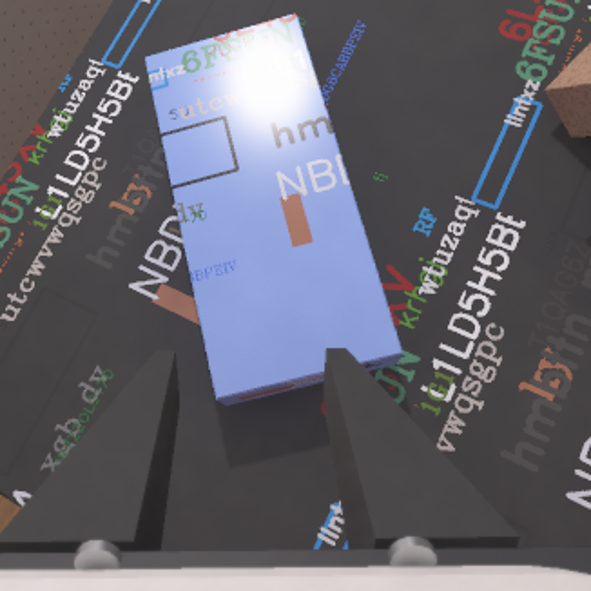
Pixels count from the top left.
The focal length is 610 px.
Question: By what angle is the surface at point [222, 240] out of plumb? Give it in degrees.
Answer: 90 deg

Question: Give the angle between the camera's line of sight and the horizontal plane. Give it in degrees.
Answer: 74 deg

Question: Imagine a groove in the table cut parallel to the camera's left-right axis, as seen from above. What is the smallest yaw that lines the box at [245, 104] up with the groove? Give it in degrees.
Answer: 76 deg

